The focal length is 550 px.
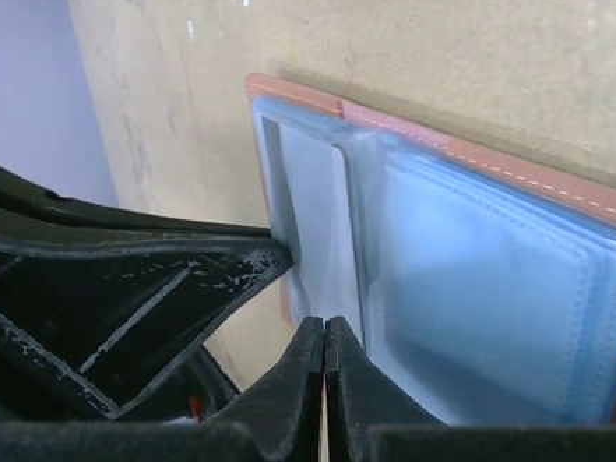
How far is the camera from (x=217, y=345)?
0.396 m

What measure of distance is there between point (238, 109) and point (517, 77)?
15.1 cm

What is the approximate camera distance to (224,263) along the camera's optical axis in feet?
0.620

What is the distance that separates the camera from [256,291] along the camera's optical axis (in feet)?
0.649

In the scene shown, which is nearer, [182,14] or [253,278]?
[253,278]

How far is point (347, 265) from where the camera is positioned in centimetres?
15.6

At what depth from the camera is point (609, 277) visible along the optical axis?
0.083 metres

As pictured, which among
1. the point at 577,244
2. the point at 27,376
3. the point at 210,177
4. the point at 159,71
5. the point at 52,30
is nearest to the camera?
the point at 577,244

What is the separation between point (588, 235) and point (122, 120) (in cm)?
46.9

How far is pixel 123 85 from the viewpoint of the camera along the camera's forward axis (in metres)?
0.443

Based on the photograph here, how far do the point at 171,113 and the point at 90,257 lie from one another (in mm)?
183

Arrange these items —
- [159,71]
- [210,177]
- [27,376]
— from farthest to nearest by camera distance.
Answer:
[159,71]
[210,177]
[27,376]

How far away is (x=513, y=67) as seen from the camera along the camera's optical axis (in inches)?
4.05

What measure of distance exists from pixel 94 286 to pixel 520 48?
5.55 inches

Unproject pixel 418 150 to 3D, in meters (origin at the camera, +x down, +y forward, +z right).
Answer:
(-0.019, 0.127, 0.026)

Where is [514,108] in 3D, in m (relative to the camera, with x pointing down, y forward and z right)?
(-0.023, 0.105, 0.040)

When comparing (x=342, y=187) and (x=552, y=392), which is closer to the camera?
(x=552, y=392)

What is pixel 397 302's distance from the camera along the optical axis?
5.51 inches

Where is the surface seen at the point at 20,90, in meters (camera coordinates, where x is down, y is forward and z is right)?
(-0.155, 0.625, -0.317)

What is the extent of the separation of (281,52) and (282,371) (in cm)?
12.0

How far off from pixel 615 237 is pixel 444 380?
5.9 centimetres

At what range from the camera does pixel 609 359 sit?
8.6cm

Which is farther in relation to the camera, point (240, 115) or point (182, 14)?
point (182, 14)
